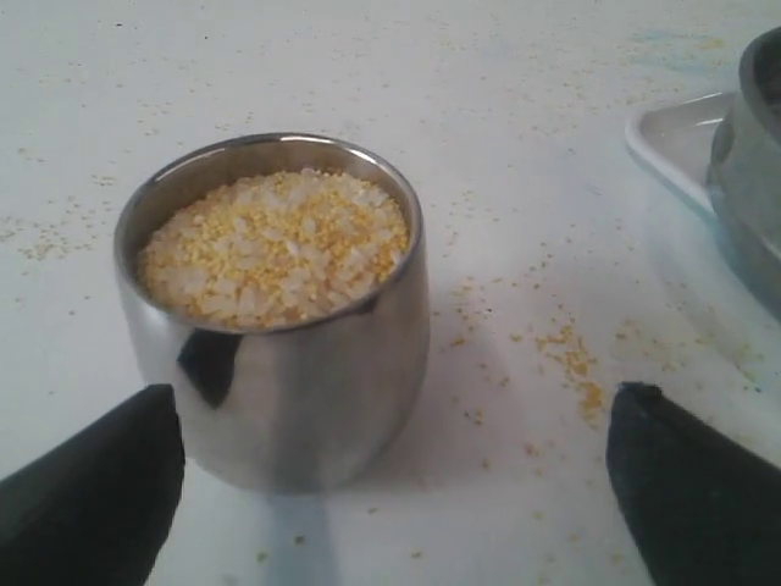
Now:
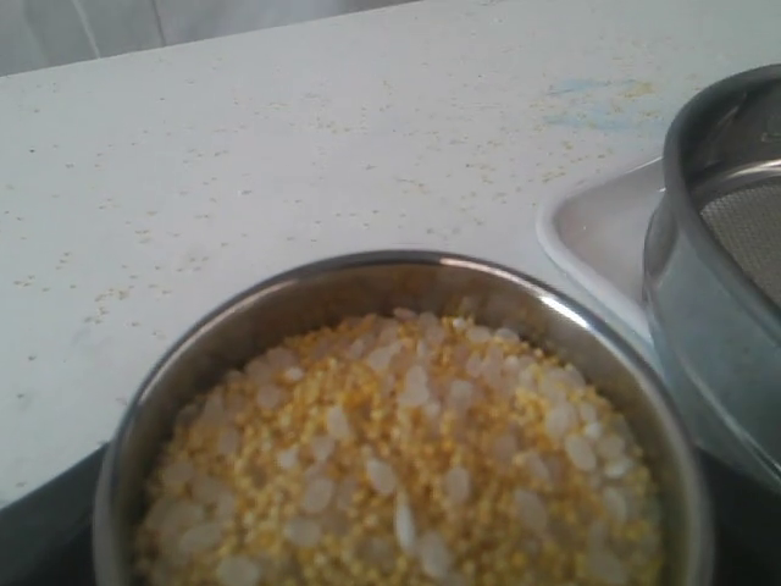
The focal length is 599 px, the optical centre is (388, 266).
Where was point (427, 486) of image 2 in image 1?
moved
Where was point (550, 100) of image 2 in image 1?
[635, 44]
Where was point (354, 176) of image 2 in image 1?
[471, 83]
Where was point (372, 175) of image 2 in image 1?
[486, 83]
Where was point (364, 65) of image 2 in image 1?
[473, 0]
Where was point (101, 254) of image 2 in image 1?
[278, 116]
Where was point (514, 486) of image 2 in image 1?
moved
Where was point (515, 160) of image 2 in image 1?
[604, 85]
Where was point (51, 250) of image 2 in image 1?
[238, 109]
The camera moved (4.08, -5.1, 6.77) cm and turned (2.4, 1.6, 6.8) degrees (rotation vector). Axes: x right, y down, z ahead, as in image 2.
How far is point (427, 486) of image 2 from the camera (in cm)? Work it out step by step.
Match in image 1: it moved, so can't triangulate
Depth by eye ~ 7.2 cm
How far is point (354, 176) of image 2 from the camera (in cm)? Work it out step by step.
Match in image 1: (471, 83)
Lens distortion: small
With the camera's turn undone = (471, 83) rotated by (-2.4, -1.6, -6.8) degrees = (433, 103)
Disparity in x = 433 - 354 = 79 px
Pixels from centre = 433 - 388 = 45 px
Depth = (focal length * move right - pixels from centre * move ahead) / disparity = (599 * 4.08 - 45 * 6.77) / 79 = (2443.92 - 304.65) / 79 = 2139.27 / 79 = 27.1 cm
